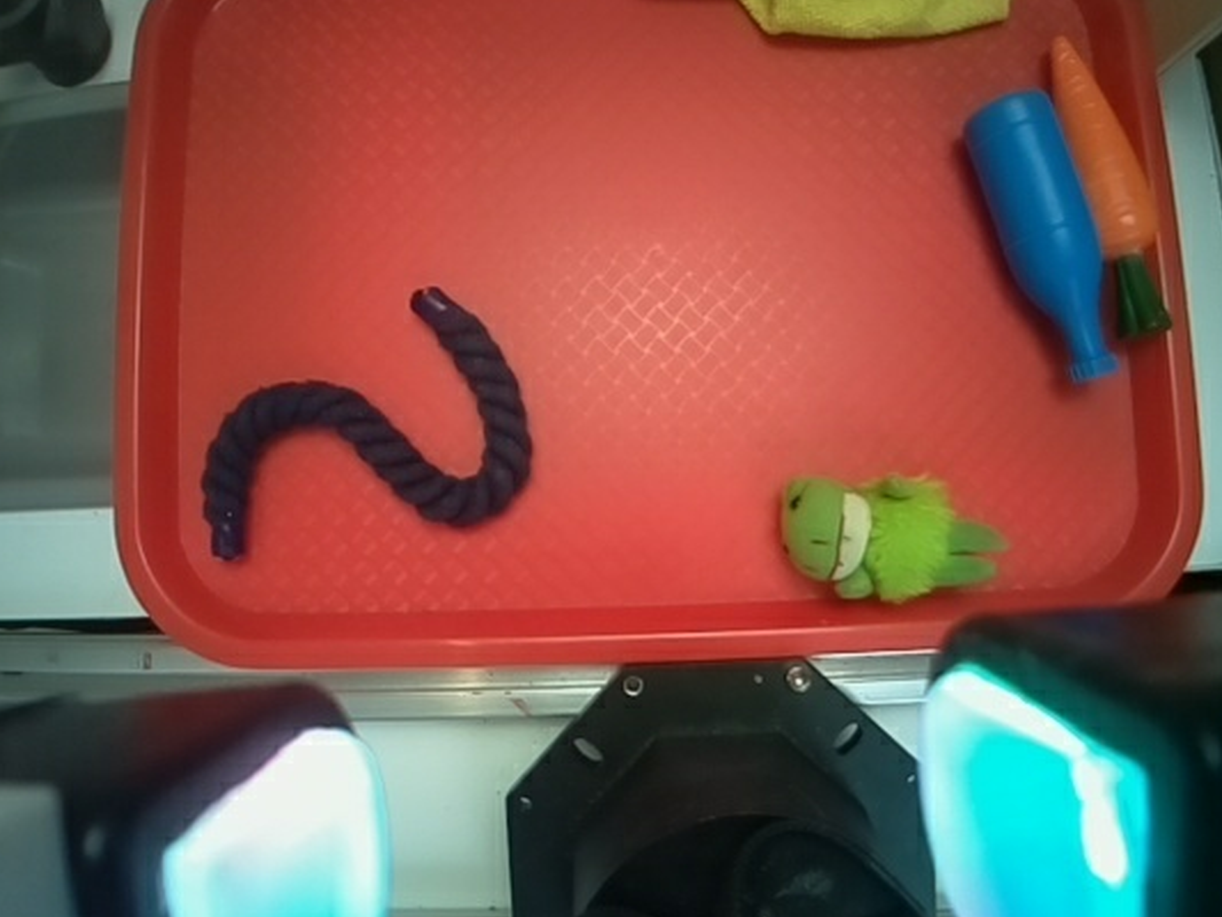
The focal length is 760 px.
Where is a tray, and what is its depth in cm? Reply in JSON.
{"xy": [652, 200], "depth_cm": 29.5}
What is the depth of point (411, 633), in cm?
27.2
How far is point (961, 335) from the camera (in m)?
0.295
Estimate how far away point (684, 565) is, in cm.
28.7
